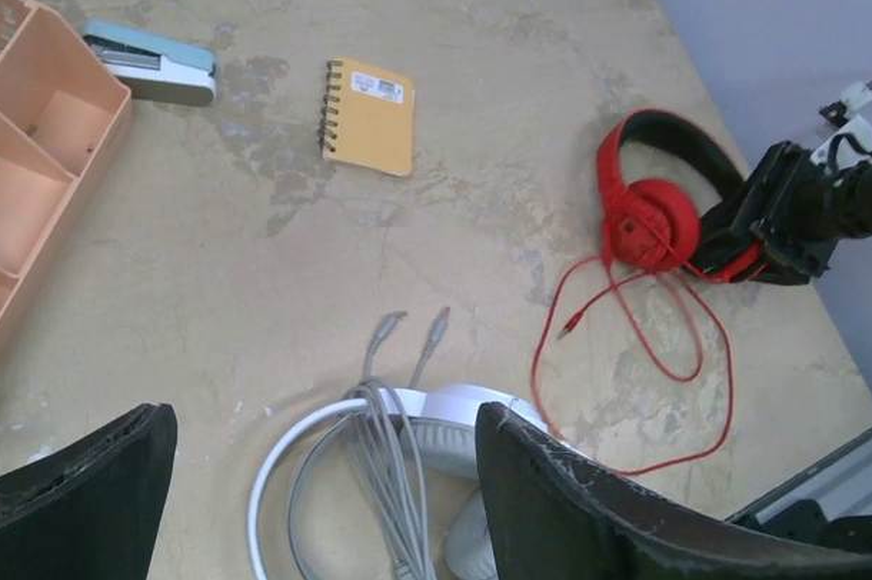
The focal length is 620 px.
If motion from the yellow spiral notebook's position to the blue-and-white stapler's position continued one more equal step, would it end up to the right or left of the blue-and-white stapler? Left.
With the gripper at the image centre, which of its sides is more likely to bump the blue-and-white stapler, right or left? Left.
